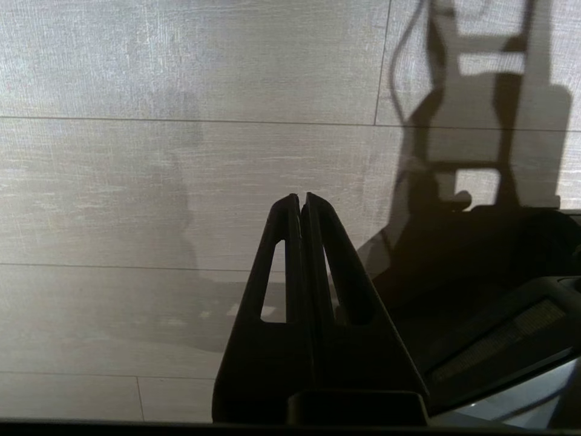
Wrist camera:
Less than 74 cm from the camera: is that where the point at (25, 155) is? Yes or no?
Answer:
Yes
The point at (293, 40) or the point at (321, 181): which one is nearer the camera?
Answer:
Between the point at (293, 40) and the point at (321, 181), the lens is nearest to the point at (293, 40).
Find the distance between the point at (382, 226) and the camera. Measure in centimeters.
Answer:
The point at (382, 226) lies at roughly 50.3 cm from the camera.
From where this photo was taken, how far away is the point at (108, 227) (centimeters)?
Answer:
Seen from the camera, the point at (108, 227) lies at a depth of 48.8 cm.
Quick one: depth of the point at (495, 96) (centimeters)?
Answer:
The point at (495, 96) is at a depth of 44.6 cm.
